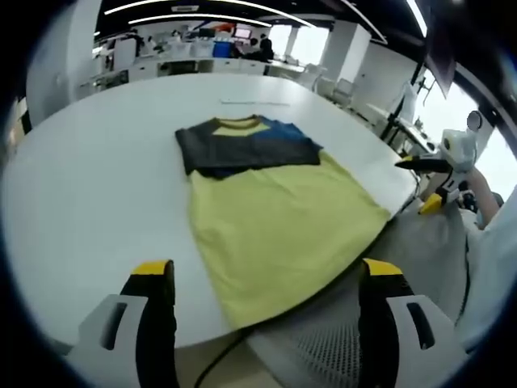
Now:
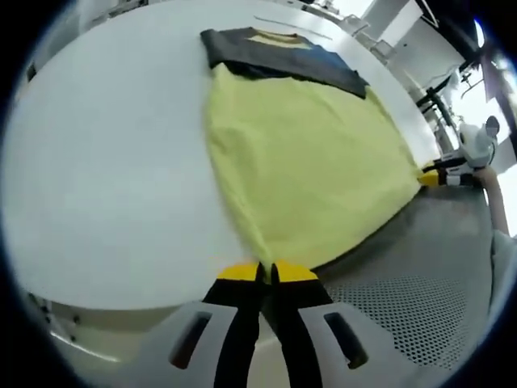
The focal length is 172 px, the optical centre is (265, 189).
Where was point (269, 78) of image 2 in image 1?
[233, 174]
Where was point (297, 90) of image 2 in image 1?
[256, 180]
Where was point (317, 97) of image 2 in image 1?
[274, 182]
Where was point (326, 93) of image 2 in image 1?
[282, 174]
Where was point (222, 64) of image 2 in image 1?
[195, 171]
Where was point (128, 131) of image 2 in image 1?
[135, 231]
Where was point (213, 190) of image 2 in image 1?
[205, 273]
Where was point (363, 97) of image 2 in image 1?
[318, 163]
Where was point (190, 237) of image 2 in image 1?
[194, 304]
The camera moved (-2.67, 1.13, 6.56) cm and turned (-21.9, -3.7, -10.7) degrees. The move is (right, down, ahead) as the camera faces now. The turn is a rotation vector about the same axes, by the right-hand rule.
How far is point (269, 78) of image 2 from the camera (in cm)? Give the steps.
Match in image 1: (233, 174)
Lens distortion: too large to triangulate
Depth ≈ 19.6 cm
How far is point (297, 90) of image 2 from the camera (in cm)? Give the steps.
Match in image 1: (256, 180)
Lens distortion: too large to triangulate
Depth ≈ 20.1 cm
